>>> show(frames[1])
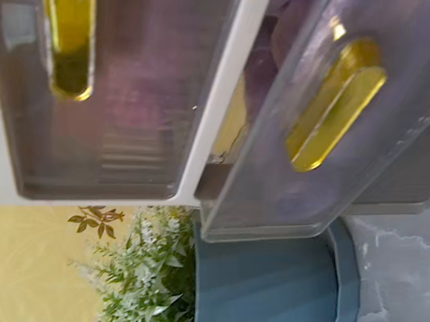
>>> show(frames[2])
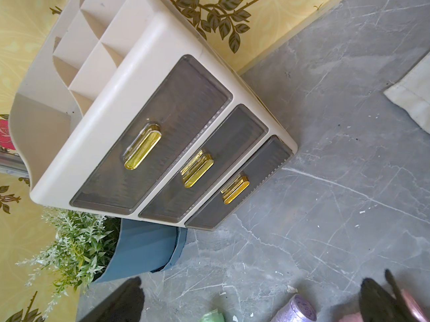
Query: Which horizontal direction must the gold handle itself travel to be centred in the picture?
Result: Right.
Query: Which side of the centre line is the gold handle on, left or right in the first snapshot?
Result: Right.
